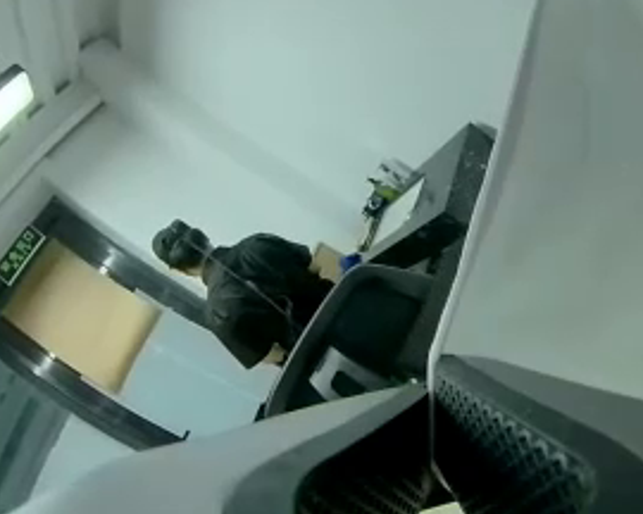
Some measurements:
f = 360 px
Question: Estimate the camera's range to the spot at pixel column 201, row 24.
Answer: Around 1.590 metres.

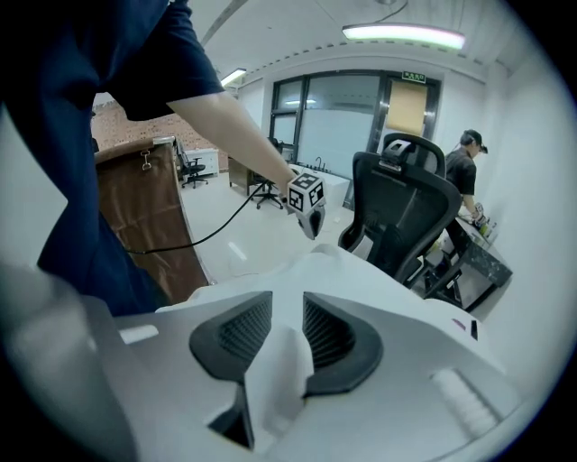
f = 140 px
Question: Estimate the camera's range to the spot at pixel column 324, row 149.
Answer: Around 2.573 metres.

